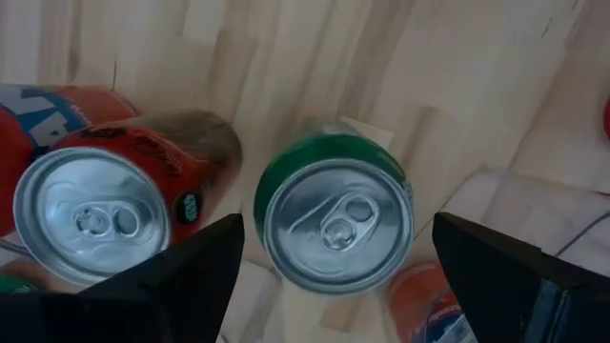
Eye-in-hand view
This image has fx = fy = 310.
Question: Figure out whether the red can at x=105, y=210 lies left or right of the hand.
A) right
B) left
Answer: B) left

